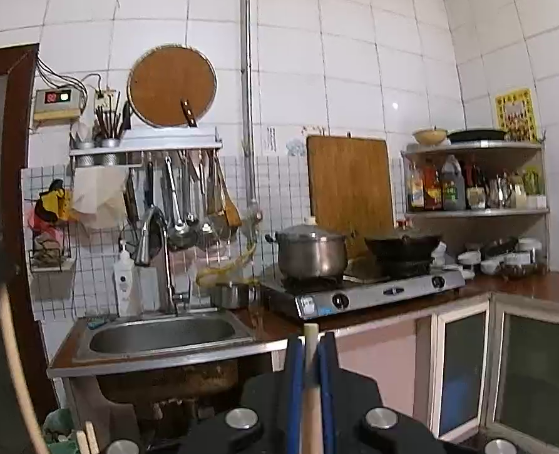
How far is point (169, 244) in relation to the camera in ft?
4.46

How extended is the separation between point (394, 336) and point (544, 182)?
3.816ft

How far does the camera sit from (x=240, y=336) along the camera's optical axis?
1063 millimetres

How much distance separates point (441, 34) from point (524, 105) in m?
0.73

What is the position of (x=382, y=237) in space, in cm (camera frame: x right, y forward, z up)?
(39.4, 143.9, -4.0)

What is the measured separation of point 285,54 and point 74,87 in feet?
3.09

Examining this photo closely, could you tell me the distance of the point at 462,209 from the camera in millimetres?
1707

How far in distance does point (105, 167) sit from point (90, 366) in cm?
70.6

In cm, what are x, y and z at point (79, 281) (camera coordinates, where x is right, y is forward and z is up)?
(-77.8, 134.6, -20.1)

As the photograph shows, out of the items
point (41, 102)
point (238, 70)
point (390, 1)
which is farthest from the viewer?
point (390, 1)

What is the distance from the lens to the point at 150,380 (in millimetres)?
959

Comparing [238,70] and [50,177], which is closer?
[50,177]

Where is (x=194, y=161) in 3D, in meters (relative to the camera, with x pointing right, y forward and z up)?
(-0.330, 1.466, 0.257)

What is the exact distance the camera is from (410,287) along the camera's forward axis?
1270 millimetres

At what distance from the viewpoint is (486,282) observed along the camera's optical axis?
1518mm

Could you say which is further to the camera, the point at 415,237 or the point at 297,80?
the point at 297,80

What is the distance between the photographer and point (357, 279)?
1341 mm

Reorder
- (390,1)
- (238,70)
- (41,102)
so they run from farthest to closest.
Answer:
(390,1) → (238,70) → (41,102)

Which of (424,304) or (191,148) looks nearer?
(424,304)

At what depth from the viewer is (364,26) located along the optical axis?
1828 mm

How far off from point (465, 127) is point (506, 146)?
1.855ft

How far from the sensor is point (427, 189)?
1832mm

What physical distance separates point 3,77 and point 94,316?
1.08 meters
